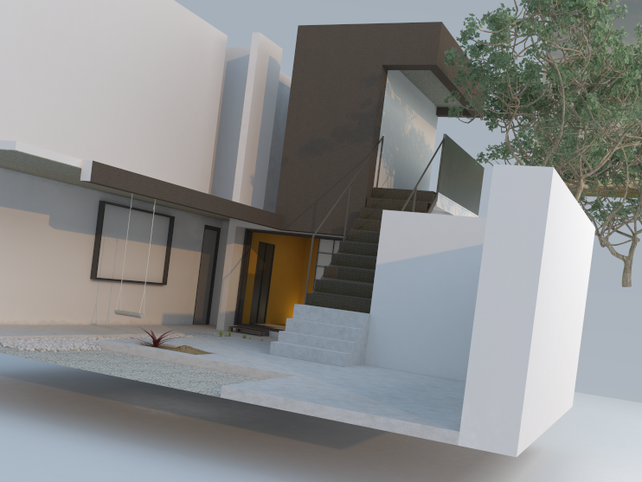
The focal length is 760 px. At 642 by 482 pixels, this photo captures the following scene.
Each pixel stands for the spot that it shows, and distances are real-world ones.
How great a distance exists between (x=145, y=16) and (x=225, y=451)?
27.3 feet

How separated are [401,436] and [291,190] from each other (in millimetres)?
5791

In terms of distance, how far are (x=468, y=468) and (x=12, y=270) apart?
6946mm

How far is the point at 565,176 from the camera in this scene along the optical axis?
60.9ft

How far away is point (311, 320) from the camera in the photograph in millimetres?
11149

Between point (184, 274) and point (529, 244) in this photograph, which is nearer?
point (529, 244)

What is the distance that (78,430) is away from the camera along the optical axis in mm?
7908

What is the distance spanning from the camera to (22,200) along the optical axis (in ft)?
36.3

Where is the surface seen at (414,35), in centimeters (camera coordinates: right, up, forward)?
(161, 352, 1342)

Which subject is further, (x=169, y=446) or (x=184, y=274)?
(x=184, y=274)

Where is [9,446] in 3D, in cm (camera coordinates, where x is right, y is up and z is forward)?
(-285, -189, 693)

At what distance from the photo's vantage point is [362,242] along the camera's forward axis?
1264 centimetres

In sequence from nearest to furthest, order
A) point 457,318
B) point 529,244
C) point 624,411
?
point 529,244 < point 457,318 < point 624,411

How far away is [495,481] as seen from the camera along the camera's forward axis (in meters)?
7.84

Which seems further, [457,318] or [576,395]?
[576,395]

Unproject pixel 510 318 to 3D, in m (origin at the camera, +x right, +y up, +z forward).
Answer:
(1.55, -0.64, 6.19)

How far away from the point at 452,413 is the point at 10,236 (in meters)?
6.96

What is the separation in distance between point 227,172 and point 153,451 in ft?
30.6

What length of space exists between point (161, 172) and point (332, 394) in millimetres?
7580

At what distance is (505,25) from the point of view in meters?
9.73

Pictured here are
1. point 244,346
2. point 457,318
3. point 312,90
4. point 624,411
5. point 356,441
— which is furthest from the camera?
point 624,411

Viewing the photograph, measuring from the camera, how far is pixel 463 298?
411 inches

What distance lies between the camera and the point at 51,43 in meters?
11.4
